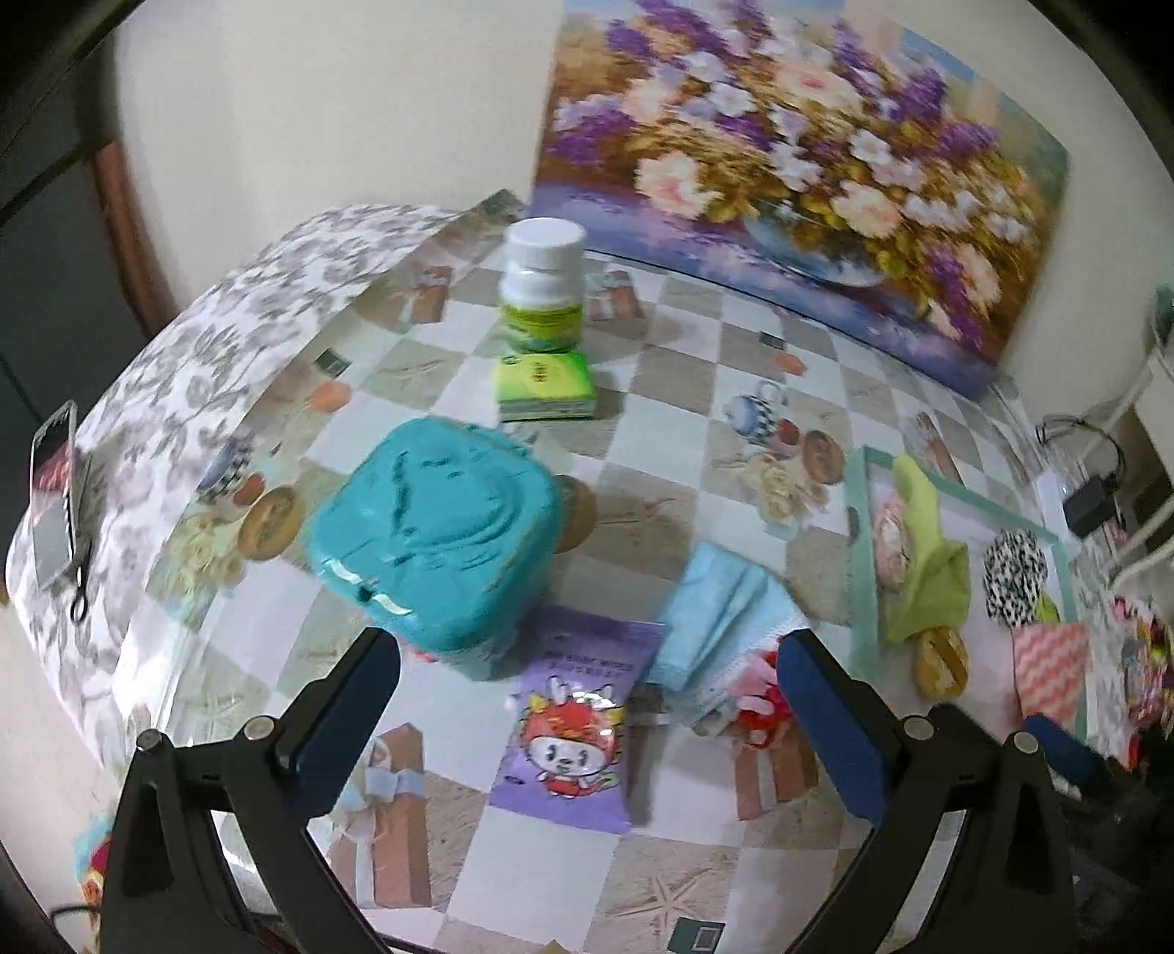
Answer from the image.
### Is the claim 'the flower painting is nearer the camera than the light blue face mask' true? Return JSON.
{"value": "no"}

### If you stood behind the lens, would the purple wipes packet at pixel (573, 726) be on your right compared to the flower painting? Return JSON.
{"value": "no"}

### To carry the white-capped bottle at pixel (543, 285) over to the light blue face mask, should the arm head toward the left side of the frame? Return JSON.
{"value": "no"}

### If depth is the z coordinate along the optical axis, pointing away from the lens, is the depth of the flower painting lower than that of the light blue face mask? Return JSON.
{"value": "no"}

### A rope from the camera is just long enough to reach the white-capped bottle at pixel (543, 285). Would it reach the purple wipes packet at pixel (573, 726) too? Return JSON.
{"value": "yes"}

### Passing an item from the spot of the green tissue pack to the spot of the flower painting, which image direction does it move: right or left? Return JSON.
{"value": "right"}

